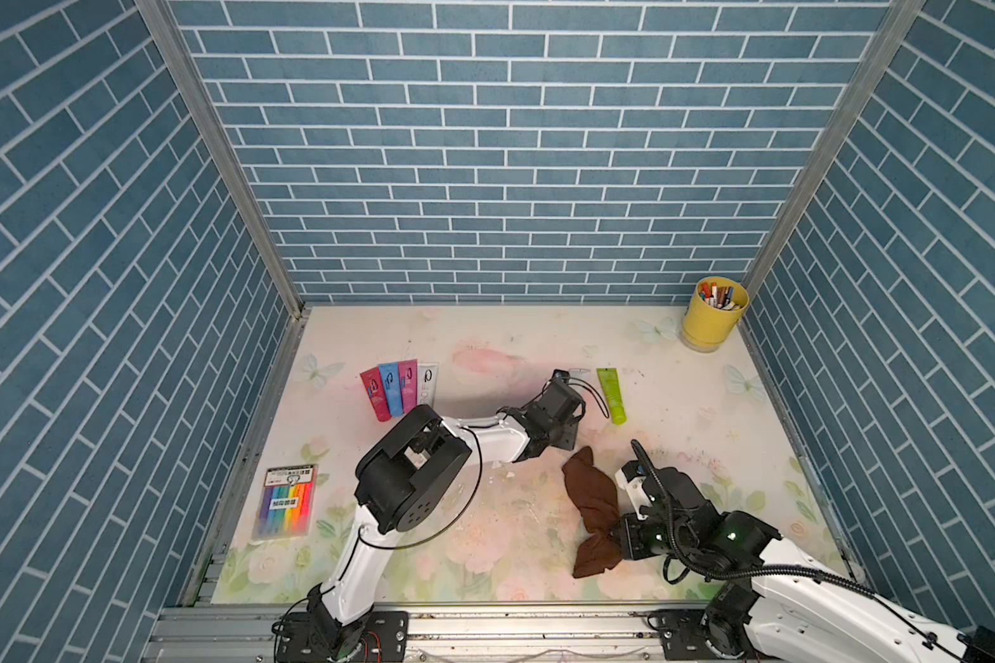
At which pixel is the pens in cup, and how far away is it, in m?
(715, 295), 1.089 m
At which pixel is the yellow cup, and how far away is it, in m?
(718, 305), 1.094 m
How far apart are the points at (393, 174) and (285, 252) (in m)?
0.355
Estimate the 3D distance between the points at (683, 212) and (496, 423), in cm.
70.3
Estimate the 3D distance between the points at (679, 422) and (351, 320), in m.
0.837
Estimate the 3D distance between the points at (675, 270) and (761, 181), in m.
0.271
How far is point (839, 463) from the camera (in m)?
0.916
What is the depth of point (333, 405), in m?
1.032
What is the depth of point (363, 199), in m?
1.030
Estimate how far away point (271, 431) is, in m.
1.002
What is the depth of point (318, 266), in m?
1.174
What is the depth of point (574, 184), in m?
1.000
